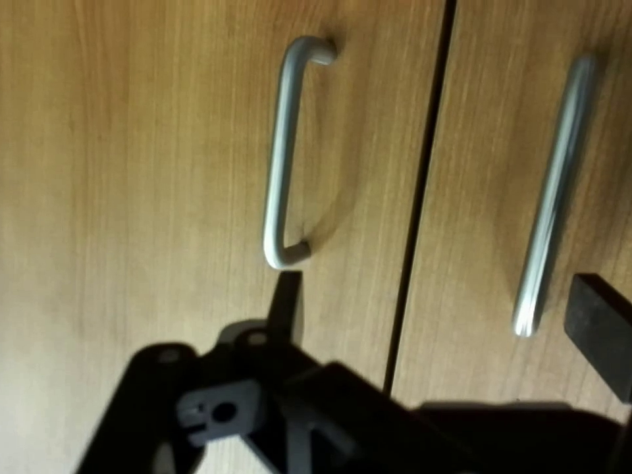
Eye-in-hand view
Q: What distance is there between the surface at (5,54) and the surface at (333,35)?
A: 0.224 meters
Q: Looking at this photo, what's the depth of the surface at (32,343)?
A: 0.346 meters
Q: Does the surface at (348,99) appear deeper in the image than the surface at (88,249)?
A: no
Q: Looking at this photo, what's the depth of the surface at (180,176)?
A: 0.267 meters
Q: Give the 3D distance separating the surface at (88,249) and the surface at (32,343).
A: 0.094 meters
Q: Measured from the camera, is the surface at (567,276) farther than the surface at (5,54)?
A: no
